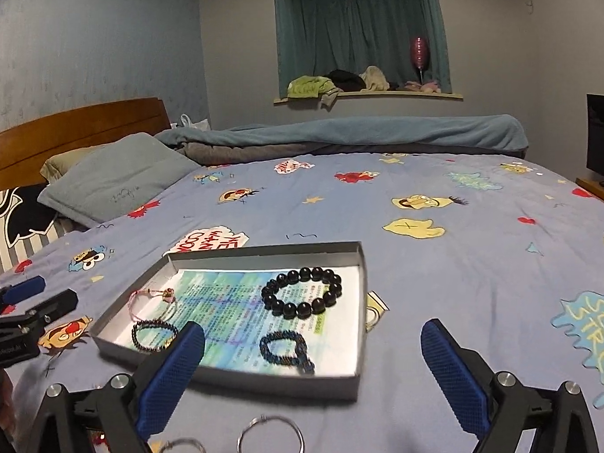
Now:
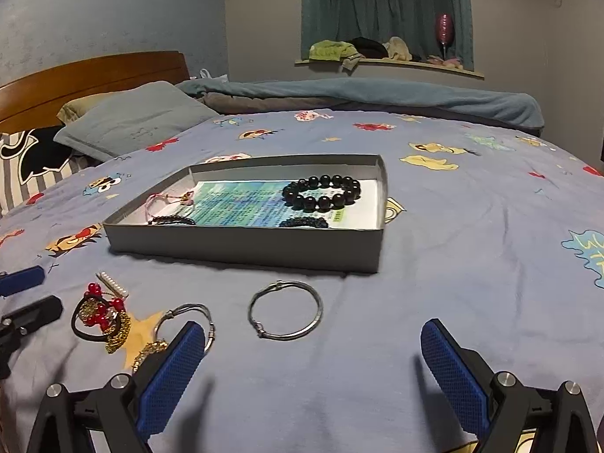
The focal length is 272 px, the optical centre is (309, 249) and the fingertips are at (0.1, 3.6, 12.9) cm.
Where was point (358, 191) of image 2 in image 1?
[339, 290]
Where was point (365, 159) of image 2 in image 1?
[345, 246]
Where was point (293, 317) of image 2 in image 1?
out of view
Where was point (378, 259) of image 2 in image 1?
[356, 394]
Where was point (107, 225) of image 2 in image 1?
[94, 336]
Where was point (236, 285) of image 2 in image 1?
[224, 417]
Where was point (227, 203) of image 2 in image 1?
[208, 303]
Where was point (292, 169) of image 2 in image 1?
[271, 259]
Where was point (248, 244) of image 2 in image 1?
[230, 380]
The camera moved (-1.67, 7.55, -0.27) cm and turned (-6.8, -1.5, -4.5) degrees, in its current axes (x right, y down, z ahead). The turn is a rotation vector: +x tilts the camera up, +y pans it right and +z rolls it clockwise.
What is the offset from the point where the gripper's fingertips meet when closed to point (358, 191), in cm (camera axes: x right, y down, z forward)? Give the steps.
In image 1: (339, 290)
Lens distortion: small
Corrected for the turn = (339, 290) rotated by (6.8, 1.5, 4.5) degrees = (344, 260)
Disparity in y = 260 - 191 = 69 px
Pixels from centre = 260 - 249 = 11 px
Depth = (focal length * move down - pixels from centre * move ahead) / disparity = (272 * 7.55 - 11 * (-0.27)) / 69 = (2053.6 - (-2.97)) / 69 = 2056.57 / 69 = 29.8 cm
Right of the camera: about 5.5 cm
Down from the camera: about -6.5 cm
Offset = (right, down, depth) - fingertips = (5.5, -6.5, 29.8) - (0.1, 3.6, 12.9) = (5.4, -10.1, 16.9) cm
Between the fingers? no
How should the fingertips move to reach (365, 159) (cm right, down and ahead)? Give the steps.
In image 1: (345, 246)
Lens distortion: too large to triangulate
Depth: about 32.3 cm
Right of the camera: about 7.0 cm
Down from the camera: about -11.4 cm
Offset = (right, down, depth) - fingertips = (7.0, -11.4, 32.3) - (0.1, 3.6, 12.9) = (6.9, -15.0, 19.4) cm
Between the fingers? no
